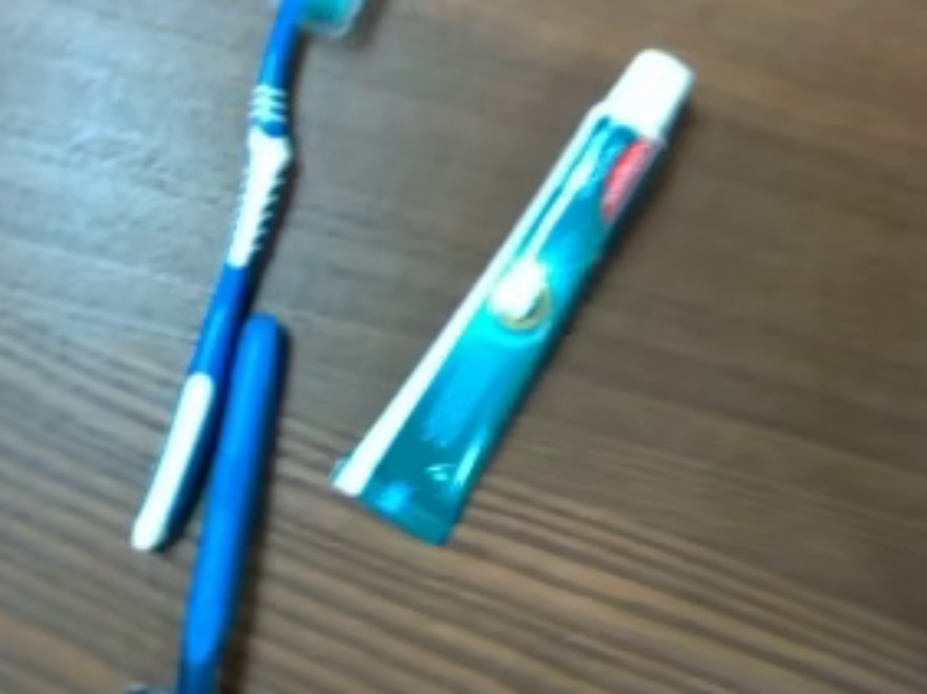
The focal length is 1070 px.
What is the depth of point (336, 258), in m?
0.298
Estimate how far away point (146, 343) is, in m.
0.295
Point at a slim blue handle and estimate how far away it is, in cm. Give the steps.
Pixel: (258, 376)
Edge pixels: (199, 685), (268, 317)
Size in the image = √((268 − 199)² + (685 − 317)²) = 374 px
True size ≈ 9.6 cm
Depth = focal length × true size ÷ size in the image = 1070 × 9.6 ÷ 374 = 27.5 cm
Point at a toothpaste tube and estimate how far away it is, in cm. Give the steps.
Pixel: (409, 471)
Edge pixels: (386, 515), (645, 49)
Size in the image = √((645 − 386)² + (515 − 49)²) = 533 px
True size ≈ 14.3 cm
Depth = focal length × true size ÷ size in the image = 1070 × 14.3 ÷ 533 = 28.7 cm
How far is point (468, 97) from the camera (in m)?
0.304
